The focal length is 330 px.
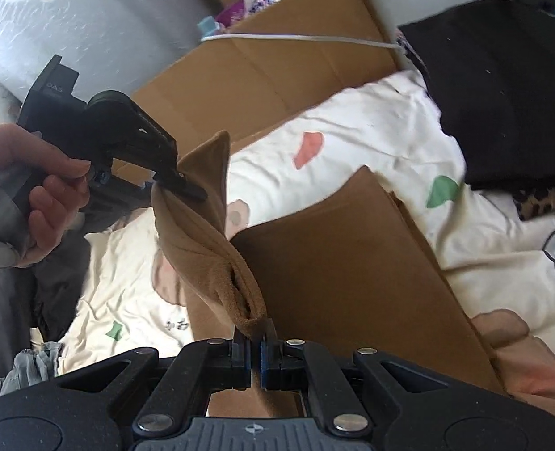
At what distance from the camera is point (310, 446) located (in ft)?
0.160

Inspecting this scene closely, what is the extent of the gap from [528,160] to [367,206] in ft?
0.651

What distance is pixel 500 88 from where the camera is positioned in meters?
0.270

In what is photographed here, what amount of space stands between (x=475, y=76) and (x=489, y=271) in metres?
0.208

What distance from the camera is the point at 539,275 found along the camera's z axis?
24.4 cm

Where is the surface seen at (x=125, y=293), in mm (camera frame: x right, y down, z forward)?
(-292, 128, 582)

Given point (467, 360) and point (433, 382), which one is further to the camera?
point (467, 360)

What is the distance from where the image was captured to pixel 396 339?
0.284m

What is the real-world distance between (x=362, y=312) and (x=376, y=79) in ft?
1.450

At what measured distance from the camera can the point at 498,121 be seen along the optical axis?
277 millimetres

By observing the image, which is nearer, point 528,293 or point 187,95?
point 528,293

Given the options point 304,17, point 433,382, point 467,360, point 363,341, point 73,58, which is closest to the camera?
point 433,382

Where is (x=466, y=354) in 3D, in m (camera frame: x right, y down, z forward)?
(0.165, 0.107, 0.238)

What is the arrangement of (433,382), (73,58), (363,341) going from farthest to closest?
1. (73,58)
2. (363,341)
3. (433,382)

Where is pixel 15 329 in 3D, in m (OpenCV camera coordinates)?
(-0.677, 0.259, 0.632)

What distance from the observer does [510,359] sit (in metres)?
0.218

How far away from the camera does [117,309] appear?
0.567 m

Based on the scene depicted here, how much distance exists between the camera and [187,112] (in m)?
0.669

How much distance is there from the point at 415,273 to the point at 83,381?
306 millimetres

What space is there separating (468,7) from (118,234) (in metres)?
0.826

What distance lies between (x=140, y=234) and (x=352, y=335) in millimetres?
528

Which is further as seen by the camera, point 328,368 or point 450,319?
point 450,319

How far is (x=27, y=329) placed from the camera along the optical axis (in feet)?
2.167
